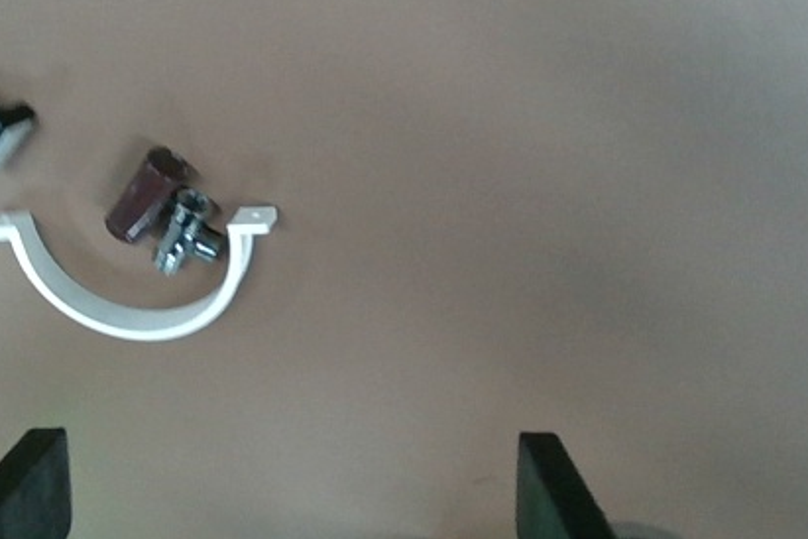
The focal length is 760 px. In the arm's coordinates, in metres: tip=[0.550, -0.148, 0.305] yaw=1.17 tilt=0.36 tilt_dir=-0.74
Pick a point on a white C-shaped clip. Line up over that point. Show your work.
White C-shaped clip: at (12, 227)
Where the gripper would land: (384, 74)
Offset right in the image ~ -0.245 m
Offset up in the image ~ -0.104 m
Image right, in the arm's axes = (cos(yaw), sin(yaw)) = (cos(1.17), sin(1.17)) = (0.390, 0.921)
Image up, in the arm's axes = (-sin(yaw), cos(yaw)) = (-0.921, 0.390)
Move = offset right * image right + offset up * image up = -0.245 * (0.390, 0.921) + (-0.104) * (-0.921, 0.390) = (0.000, -0.266) m
Target = tip + move = (0.550, -0.148) + (0.000, -0.266) = (0.550, -0.414) m
Distance to move = sqrt(0.000**2 + (-0.266)**2) = 0.266 m
Already lined up (within 0.02 m)? 0.266 >= 0.02, so no
